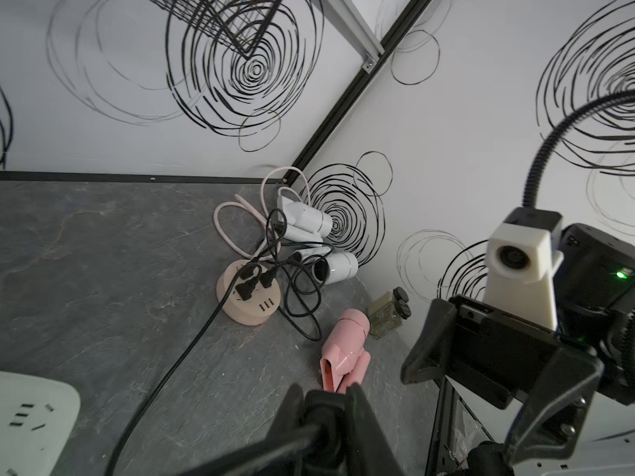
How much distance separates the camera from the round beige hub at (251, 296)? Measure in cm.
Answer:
Roughly 44.5 cm from the viewpoint.
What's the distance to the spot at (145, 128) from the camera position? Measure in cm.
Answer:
About 47.0 cm from the camera.
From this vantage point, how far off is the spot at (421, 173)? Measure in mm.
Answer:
Close to 702 mm.
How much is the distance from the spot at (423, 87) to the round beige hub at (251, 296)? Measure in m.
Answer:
0.631 m or so.
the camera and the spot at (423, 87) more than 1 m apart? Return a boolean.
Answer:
False
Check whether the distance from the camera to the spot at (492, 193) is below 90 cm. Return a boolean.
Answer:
True
